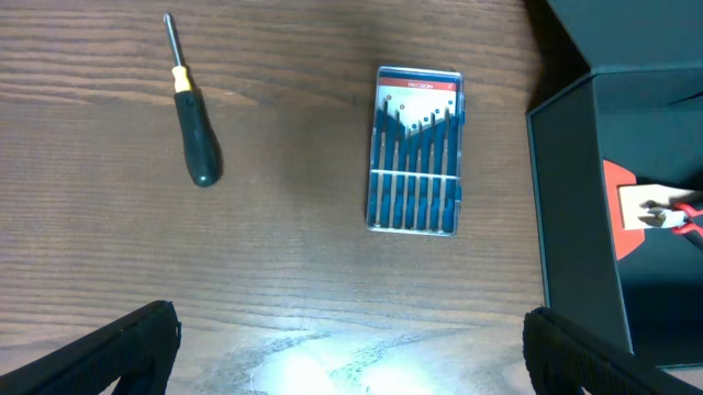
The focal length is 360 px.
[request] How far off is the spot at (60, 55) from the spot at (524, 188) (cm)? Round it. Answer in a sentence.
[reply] I'd say 40 cm.
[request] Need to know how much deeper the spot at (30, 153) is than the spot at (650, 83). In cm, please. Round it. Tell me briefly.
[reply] by 4 cm
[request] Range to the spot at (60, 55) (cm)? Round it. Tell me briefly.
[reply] Roughly 29 cm.
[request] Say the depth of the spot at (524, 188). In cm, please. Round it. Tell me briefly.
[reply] 29 cm.
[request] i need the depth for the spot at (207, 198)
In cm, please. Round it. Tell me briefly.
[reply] Somewhere near 28 cm.
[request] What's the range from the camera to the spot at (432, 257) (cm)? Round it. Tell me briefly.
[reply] Close to 29 cm.
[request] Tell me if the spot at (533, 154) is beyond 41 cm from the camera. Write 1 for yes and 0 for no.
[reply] 0
